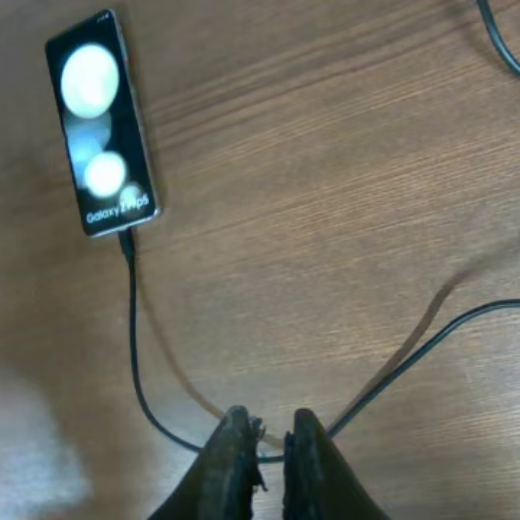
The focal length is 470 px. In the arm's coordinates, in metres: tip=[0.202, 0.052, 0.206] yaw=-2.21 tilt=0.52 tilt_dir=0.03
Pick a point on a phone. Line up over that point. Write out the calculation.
Phone: pixel (87, 52)
Spot straight below the gripper: (391, 306)
Offset right in the picture ≈ -0.232 m
Offset up in the picture ≈ 0.190 m
Picture right, in the arm's axes = (cos(yaw), sin(yaw)) = (cos(-2.21), sin(-2.21)) = (-0.597, -0.803)
Picture up, in the arm's axes = (-sin(yaw), cos(yaw)) = (0.803, -0.597)
Move = offset right × picture right + offset up × picture up = -0.232 × (-0.597, -0.803) + 0.190 × (0.803, -0.597) = (0.291, 0.073) m
Target = tip + move = (0.202, 0.052) + (0.291, 0.073) = (0.493, 0.125) m
Distance to move = √(0.291² + 0.073²) = 0.300 m
Lined up to begin with (within 0.02 m)? 0.300 ≥ 0.02, so no
